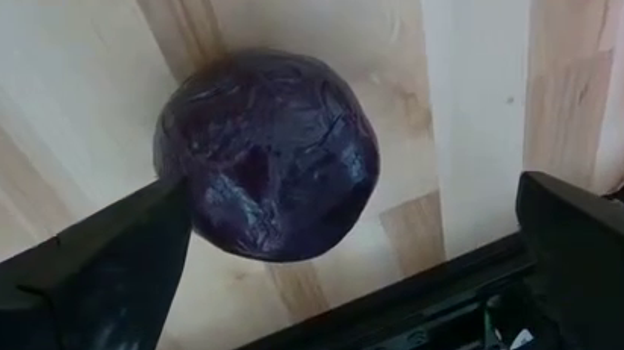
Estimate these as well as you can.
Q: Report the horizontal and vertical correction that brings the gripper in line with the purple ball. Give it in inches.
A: left by 0.9 in / up by 0.1 in
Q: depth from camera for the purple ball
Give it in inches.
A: 5.0 in
